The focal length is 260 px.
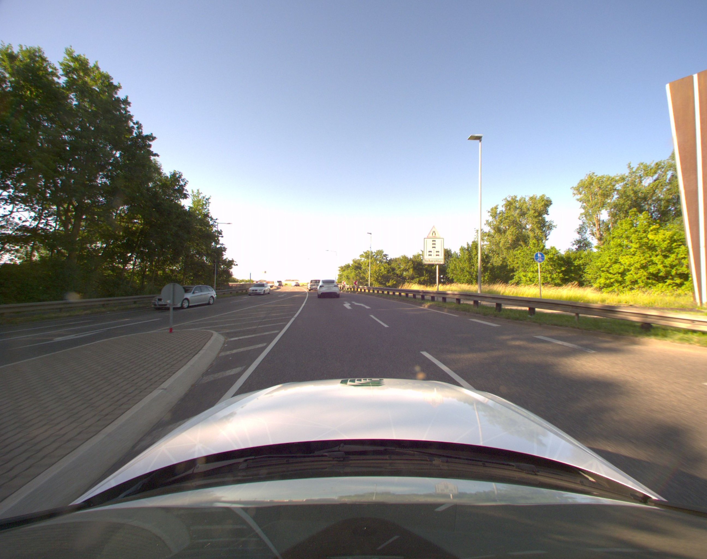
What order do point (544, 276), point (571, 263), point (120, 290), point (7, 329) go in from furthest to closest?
point (571, 263), point (544, 276), point (120, 290), point (7, 329)

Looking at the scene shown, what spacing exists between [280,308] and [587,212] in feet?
248

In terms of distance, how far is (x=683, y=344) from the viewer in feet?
17.0

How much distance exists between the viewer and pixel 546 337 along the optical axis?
646 cm

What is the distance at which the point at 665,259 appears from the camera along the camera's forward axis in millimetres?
34838

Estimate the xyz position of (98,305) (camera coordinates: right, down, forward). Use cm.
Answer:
(-1641, 171, 1670)

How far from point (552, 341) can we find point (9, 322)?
1840 centimetres

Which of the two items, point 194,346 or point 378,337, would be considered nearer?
point 194,346

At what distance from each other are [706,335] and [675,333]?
408mm

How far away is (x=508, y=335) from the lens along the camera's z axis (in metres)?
6.79

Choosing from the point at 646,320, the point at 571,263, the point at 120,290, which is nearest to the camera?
the point at 646,320

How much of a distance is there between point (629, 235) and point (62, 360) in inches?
2191

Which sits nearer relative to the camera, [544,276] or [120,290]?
[120,290]

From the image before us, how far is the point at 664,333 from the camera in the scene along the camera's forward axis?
579 centimetres

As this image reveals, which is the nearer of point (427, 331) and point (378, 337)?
point (378, 337)

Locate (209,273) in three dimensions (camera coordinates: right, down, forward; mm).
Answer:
(-18749, -611, 33304)

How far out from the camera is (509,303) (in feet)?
29.8

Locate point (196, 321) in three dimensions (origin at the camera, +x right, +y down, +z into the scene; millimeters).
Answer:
(-6288, 1672, 10260)

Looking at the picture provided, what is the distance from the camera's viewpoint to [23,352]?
19.6 ft

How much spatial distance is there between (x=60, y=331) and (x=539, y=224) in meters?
68.8

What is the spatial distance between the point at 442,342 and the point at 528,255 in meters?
54.7

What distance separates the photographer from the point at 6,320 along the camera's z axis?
1046 centimetres

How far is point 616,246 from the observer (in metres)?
38.4
